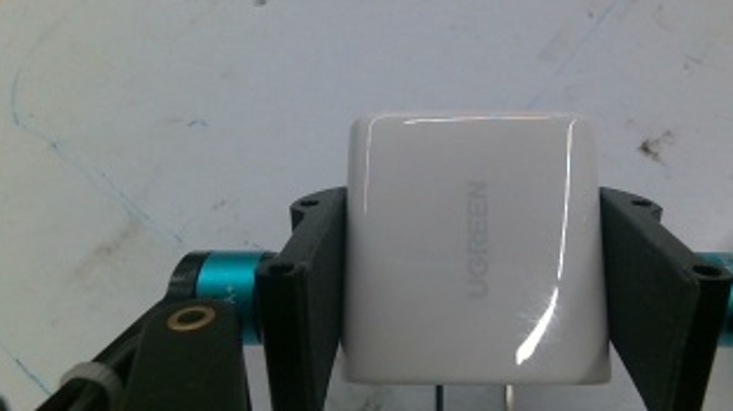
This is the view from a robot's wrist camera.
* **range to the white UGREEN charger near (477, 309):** 9.2 centimeters.
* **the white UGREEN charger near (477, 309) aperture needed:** 4.7 centimeters.
